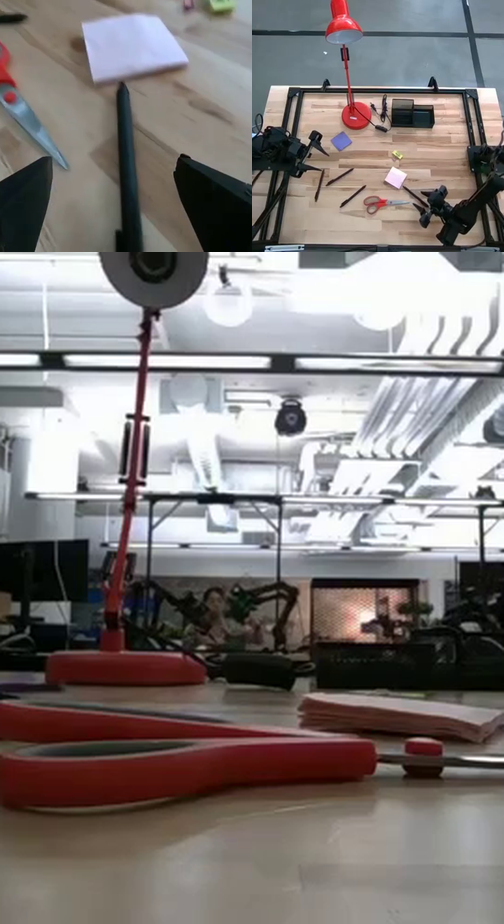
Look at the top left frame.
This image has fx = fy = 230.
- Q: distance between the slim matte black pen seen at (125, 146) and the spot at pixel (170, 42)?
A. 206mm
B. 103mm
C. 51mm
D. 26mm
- B
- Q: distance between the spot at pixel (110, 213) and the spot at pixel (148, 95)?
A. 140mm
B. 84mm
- B
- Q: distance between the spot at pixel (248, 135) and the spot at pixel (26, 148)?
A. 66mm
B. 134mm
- B
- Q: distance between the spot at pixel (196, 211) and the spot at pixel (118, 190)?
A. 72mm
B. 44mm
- B
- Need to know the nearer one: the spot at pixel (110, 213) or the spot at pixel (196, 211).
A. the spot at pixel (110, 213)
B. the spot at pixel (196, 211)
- B
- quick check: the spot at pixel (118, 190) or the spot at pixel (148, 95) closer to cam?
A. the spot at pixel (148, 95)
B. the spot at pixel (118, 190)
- B
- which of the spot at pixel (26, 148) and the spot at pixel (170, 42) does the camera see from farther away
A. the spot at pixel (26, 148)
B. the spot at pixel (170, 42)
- B
